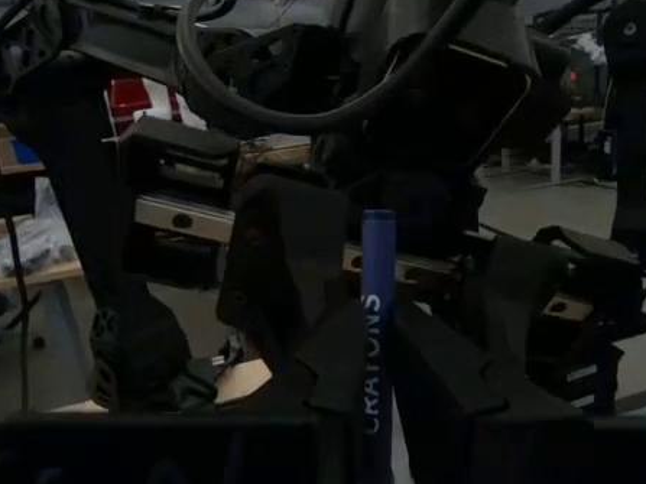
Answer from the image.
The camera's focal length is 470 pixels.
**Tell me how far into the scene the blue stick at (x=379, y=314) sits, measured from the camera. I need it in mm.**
98 mm

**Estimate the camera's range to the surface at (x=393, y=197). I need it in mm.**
167 mm

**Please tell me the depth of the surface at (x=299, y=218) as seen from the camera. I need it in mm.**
136 mm

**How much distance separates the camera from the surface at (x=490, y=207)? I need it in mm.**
4143 mm

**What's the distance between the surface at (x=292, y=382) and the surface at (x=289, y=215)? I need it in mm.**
73 mm

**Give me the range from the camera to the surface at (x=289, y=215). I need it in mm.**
135 mm

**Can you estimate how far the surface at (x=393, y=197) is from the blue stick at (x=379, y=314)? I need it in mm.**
77 mm

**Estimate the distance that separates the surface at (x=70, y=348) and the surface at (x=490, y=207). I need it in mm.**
3420 mm

